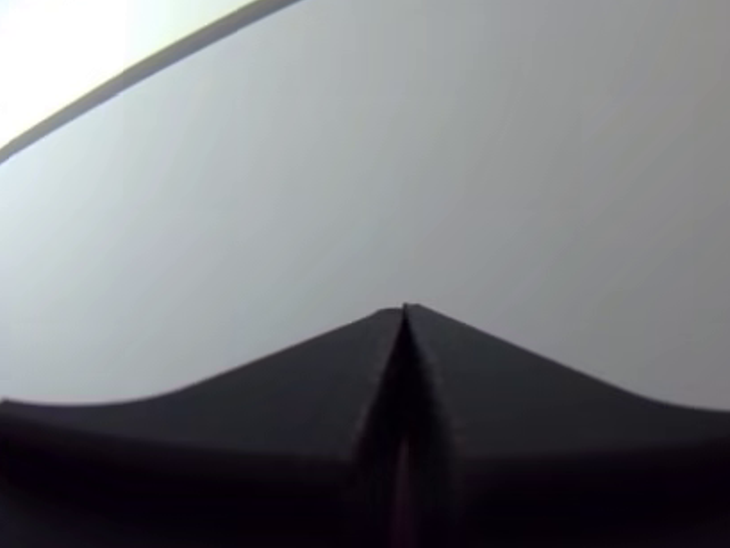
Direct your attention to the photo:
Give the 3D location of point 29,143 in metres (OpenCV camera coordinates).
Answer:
(-0.619, -0.211, 0.985)

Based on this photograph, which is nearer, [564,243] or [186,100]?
[564,243]

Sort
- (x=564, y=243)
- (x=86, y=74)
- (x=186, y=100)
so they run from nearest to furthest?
(x=564, y=243) → (x=186, y=100) → (x=86, y=74)

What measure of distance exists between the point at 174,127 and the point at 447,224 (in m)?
0.435

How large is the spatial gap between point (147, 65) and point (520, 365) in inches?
36.98

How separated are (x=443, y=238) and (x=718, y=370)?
0.316 metres

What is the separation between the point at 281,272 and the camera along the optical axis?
72.1 cm

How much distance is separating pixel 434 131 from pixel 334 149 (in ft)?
0.408

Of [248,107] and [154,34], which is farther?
[154,34]

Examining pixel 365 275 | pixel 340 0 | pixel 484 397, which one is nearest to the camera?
pixel 484 397

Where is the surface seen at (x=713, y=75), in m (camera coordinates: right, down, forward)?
(0.367, -0.197, 0.546)

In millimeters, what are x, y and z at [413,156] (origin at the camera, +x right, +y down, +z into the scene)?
(53, -131, 673)

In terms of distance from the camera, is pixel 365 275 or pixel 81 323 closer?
pixel 365 275

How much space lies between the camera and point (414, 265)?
25.76 inches

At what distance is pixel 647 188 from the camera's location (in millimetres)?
564

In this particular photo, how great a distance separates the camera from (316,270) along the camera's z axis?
70.2 cm

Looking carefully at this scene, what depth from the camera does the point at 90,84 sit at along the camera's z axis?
3.080ft

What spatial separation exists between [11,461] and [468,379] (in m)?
0.047

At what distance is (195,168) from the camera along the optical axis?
0.802 m

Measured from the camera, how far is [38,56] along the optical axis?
40.77 inches

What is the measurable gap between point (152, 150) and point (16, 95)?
46.6 centimetres

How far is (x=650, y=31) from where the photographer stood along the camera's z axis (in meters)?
0.580

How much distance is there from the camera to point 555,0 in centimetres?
63.0
